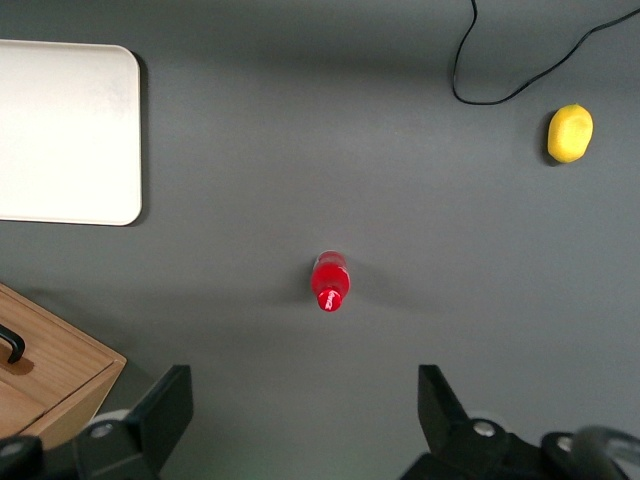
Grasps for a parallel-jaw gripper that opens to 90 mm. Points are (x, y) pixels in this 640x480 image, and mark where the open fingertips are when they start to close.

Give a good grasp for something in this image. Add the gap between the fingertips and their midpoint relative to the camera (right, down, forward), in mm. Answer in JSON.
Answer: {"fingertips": [[554, 164], [565, 103]], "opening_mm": 90, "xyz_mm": [351, -159, 572]}

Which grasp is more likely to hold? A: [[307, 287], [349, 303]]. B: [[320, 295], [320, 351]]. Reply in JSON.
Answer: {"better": "A", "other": "finger_hits_object"}

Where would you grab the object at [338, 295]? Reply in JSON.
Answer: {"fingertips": [[306, 282], [355, 295]]}

